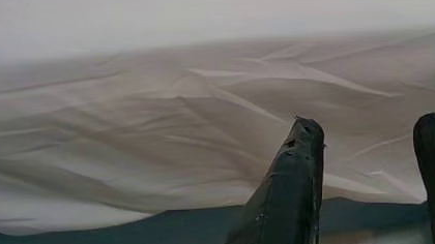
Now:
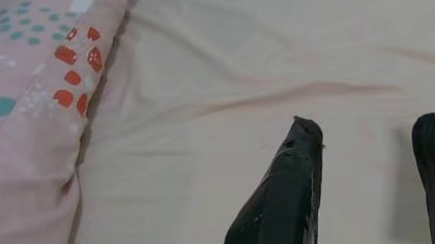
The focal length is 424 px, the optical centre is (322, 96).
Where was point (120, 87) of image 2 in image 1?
out of view
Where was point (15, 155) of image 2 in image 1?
out of view
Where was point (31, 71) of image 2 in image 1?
out of view
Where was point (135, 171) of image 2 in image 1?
out of view
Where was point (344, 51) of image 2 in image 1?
out of view
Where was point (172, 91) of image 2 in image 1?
out of view
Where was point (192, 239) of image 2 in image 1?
out of view
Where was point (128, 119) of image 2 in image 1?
out of view
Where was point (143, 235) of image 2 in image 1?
out of view
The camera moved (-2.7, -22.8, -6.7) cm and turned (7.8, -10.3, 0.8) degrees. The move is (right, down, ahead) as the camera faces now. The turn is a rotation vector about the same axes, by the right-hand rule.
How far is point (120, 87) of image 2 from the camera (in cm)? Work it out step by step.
Match in image 1: out of view, so can't triangulate
Depth ≈ 63.1 cm
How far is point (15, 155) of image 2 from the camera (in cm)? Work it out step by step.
Match in image 1: out of view, so can't triangulate
Depth ≈ 42.6 cm
